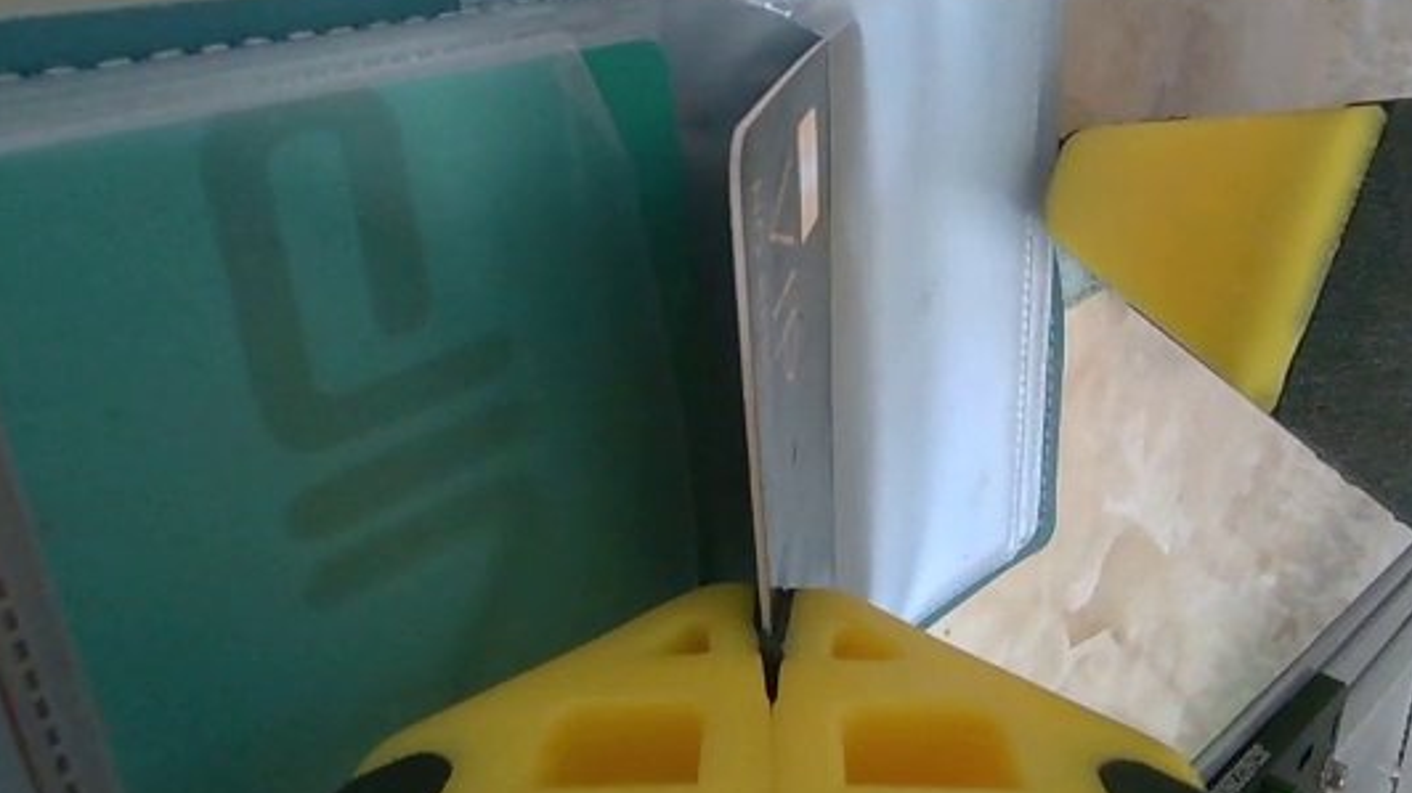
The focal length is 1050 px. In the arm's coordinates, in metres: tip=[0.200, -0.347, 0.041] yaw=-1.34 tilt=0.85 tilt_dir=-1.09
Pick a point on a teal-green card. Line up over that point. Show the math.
Teal-green card: pixel (333, 417)
Going straight down, the gripper lands at: (607, 553)
Offset right in the image ≈ -0.026 m
Offset up in the image ≈ 0.024 m
Image right, in the arm's axes = (cos(yaw), sin(yaw)) = (cos(-1.34), sin(-1.34)) = (0.229, -0.973)
Image up, in the arm's axes = (-sin(yaw), cos(yaw)) = (0.973, 0.229)
Move = offset right * image right + offset up * image up = -0.026 * (0.229, -0.973) + 0.024 * (0.973, 0.229) = (0.017, 0.031) m
Goal = tip + move = (0.200, -0.347) + (0.017, 0.031) = (0.217, -0.316) m
Length of the move = sqrt(0.017^2 + 0.031^2) = 0.035 m
Lined up before moving (within 0.02 m)? 0.035 >= 0.02, so no
